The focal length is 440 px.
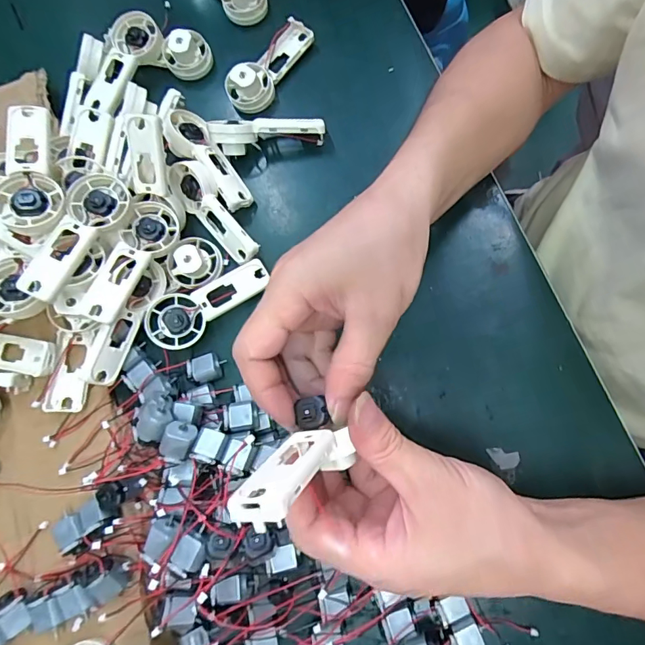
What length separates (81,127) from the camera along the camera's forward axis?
348 millimetres

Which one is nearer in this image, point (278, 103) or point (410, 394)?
point (410, 394)

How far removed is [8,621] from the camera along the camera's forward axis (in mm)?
307

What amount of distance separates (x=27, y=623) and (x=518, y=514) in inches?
12.01

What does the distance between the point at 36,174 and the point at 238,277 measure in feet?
0.478

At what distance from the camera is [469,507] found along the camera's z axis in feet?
0.675

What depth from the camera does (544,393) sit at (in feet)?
1.025

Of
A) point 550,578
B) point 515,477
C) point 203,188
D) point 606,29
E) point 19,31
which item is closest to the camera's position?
point 550,578

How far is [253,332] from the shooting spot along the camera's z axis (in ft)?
0.720

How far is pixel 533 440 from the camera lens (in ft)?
1.011

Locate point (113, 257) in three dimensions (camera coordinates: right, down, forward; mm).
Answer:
(-142, -47, 323)

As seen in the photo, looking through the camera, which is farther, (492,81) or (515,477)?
(515,477)

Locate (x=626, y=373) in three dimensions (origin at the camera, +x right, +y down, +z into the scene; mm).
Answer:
(236, 39, 319)

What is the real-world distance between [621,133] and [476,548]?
264mm

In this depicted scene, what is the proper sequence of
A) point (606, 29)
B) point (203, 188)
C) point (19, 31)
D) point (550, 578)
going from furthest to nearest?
1. point (19, 31)
2. point (203, 188)
3. point (606, 29)
4. point (550, 578)

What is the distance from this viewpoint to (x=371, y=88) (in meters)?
0.375

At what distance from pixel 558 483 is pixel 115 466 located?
30.0 centimetres

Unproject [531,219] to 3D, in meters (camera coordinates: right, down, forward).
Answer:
(0.211, -0.104, 0.415)

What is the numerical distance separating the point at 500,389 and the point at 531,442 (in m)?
0.042

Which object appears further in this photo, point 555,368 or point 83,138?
point 83,138

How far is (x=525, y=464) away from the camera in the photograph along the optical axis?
0.306 metres

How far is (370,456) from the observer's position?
0.218 m

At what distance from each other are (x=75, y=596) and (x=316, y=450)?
0.681 feet
